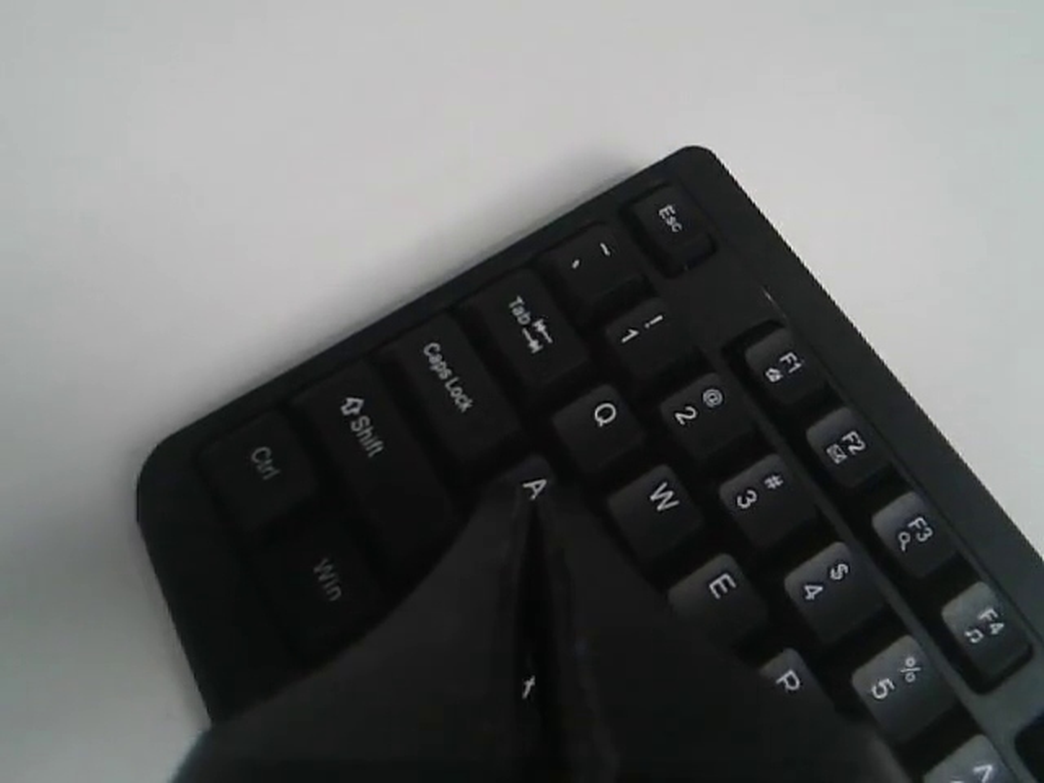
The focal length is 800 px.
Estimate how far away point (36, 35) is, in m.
0.20
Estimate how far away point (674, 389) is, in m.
0.16
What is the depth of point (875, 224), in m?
0.19
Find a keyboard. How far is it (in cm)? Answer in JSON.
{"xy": [646, 354], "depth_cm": 16.0}
